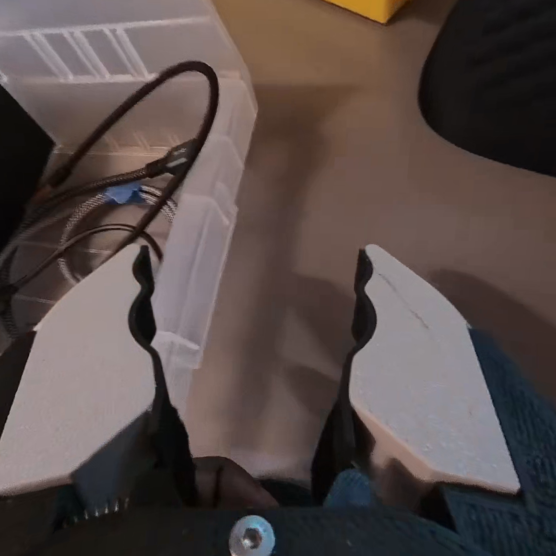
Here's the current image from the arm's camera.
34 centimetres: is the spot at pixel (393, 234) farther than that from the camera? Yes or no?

No

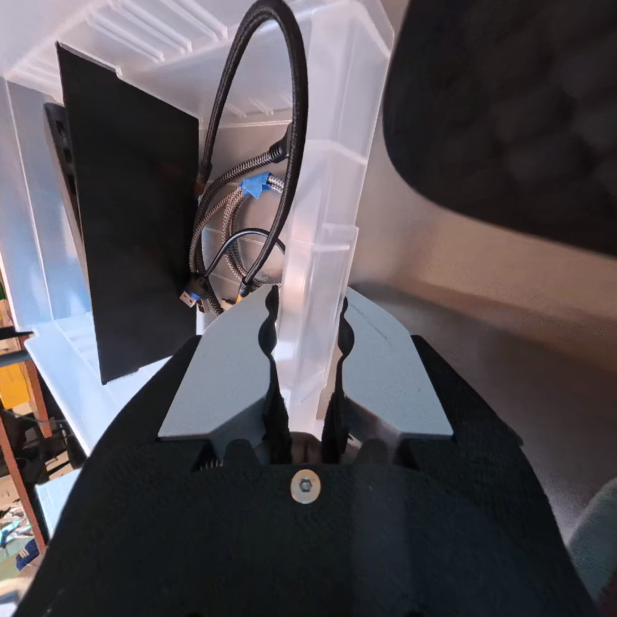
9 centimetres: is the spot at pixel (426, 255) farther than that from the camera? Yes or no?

Yes

